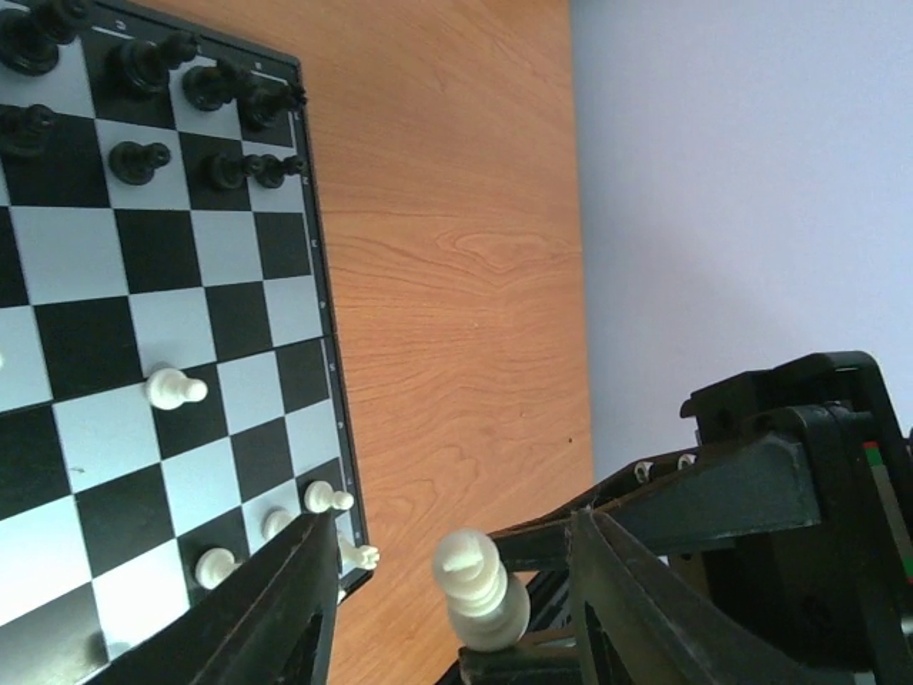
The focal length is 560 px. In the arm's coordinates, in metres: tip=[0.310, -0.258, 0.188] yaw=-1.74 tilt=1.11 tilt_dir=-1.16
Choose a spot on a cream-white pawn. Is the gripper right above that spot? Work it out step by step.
Cream-white pawn: at (487, 598)
Going straight down, the gripper lands at: (28, 474)
Offset right in the image ≈ 0.020 m
Offset up in the image ≈ -0.016 m
Image right, in the arm's axes = (cos(yaw), sin(yaw)) = (cos(-1.74), sin(-1.74)) = (-0.168, -0.986)
Image up, in the arm's axes = (-sin(yaw), cos(yaw)) = (0.986, -0.168)
Move = offset right × image right + offset up × image up = 0.020 × (-0.168, -0.986) + (-0.016) × (0.986, -0.168) = (-0.019, -0.017) m
Target = tip + move = (0.310, -0.258) + (-0.019, -0.017) = (0.291, -0.275) m
Distance to move = √((-0.019)² + (-0.017)²) = 0.025 m
Lined up (within 0.02 m)? 0.025 ≥ 0.02, so no
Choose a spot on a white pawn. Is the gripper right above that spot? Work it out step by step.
White pawn: at (169, 388)
Going straight down, the gripper lands at: (28, 474)
Offset right in the image ≈ 0.040 m
Offset up in the image ≈ 0.028 m
Image right, in the arm's axes = (cos(yaw), sin(yaw)) = (cos(-1.74), sin(-1.74)) = (-0.168, -0.986)
Image up, in the arm's axes = (-sin(yaw), cos(yaw)) = (0.986, -0.168)
Move = offset right × image right + offset up × image up = 0.040 × (-0.168, -0.986) + 0.028 × (0.986, -0.168) = (0.021, -0.044) m
Target = tip + move = (0.310, -0.258) + (0.021, -0.044) = (0.331, -0.302) m
Distance to move = √(0.021² + (-0.044)²) = 0.049 m
Lined up (within 0.02 m)? 0.049 ≥ 0.02, so no
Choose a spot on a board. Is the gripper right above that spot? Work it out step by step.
Board: at (129, 281)
Going straight down, the gripper lands at: (28, 474)
Offset right in the image ≈ 0.027 m
Offset up in the image ≈ 0.068 m
Image right, in the arm's axes = (cos(yaw), sin(yaw)) = (cos(-1.74), sin(-1.74)) = (-0.168, -0.986)
Image up, in the arm's axes = (-sin(yaw), cos(yaw)) = (0.986, -0.168)
Move = offset right × image right + offset up × image up = 0.027 × (-0.168, -0.986) + 0.068 × (0.986, -0.168) = (0.063, -0.038) m
Target = tip + move = (0.310, -0.258) + (0.063, -0.038) = (0.373, -0.296) m
Distance to move = √(0.063² + (-0.038)²) = 0.074 m
Lined up (within 0.02 m)? 0.074 ≥ 0.02, so no
